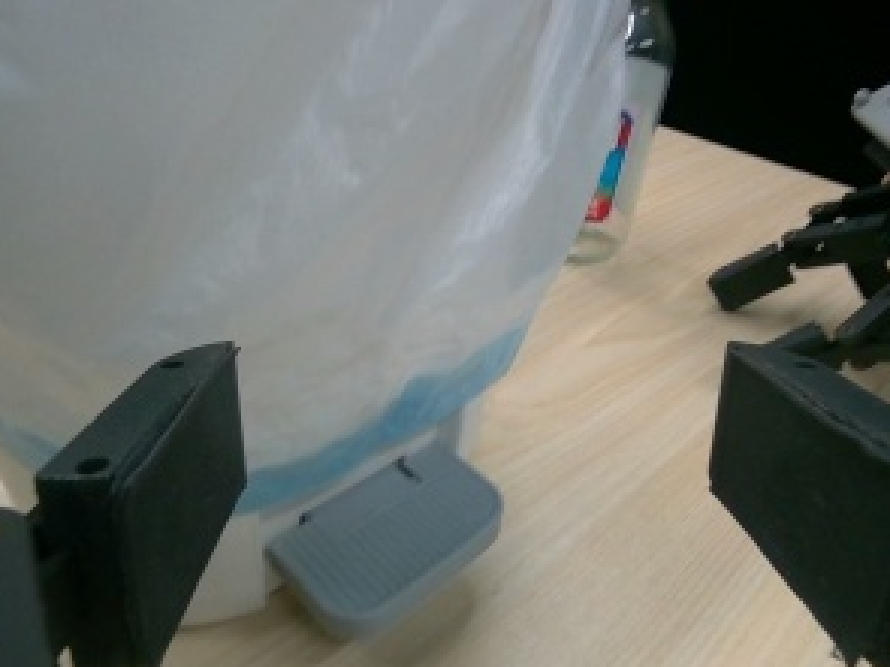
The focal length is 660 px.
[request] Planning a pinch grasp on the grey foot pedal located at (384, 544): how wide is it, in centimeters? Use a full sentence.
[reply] The real-world width of the grey foot pedal located at (384, 544) is close to 4.1 centimeters.
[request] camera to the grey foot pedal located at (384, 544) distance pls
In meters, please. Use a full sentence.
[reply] The z-distance from the camera to the grey foot pedal located at (384, 544) is 0.192 meters.
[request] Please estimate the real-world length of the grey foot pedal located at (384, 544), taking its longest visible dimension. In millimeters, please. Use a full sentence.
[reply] The actual length of the grey foot pedal located at (384, 544) is close to 66 millimeters.
